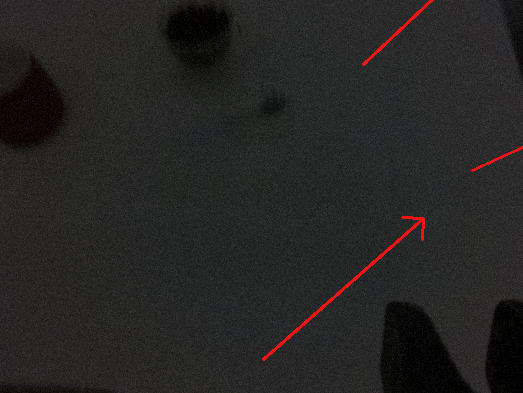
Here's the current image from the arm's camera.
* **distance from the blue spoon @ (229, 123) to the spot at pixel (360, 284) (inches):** 9.4
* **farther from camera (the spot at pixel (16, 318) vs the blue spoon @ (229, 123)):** blue spoon @ (229, 123)
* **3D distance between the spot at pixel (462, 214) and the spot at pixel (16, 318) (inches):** 17.8
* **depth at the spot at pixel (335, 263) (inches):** 19.4
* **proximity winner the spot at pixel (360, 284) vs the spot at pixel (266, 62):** spot at pixel (360, 284)
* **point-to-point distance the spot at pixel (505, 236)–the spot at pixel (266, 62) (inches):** 13.2
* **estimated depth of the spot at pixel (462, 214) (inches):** 20.1
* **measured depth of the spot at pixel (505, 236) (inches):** 19.5
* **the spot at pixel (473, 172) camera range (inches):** 21.0
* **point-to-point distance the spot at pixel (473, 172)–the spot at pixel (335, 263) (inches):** 7.2
